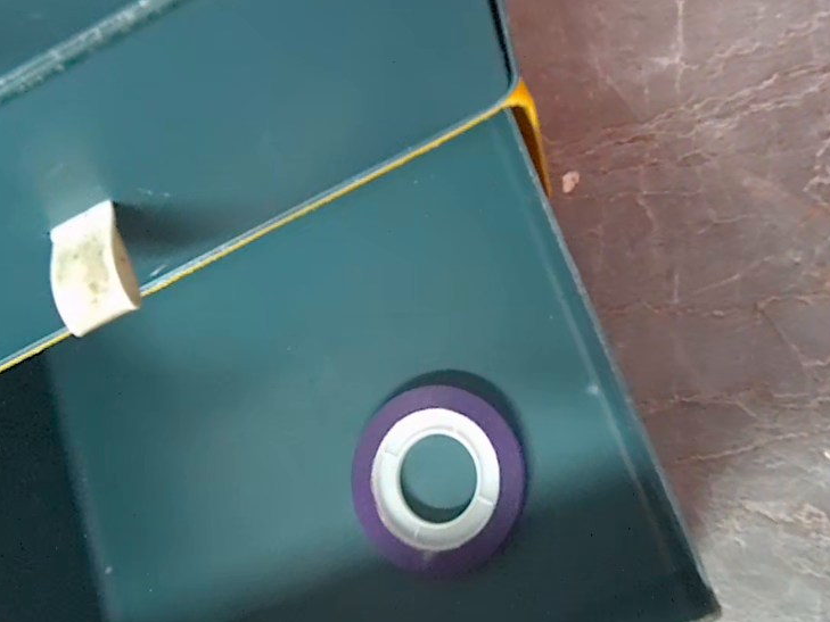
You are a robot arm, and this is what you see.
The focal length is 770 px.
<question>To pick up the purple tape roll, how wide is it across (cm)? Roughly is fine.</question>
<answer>~5 cm</answer>
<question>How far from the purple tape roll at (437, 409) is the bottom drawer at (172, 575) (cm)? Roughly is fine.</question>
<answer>~10 cm</answer>
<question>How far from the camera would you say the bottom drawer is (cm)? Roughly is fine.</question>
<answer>~25 cm</answer>
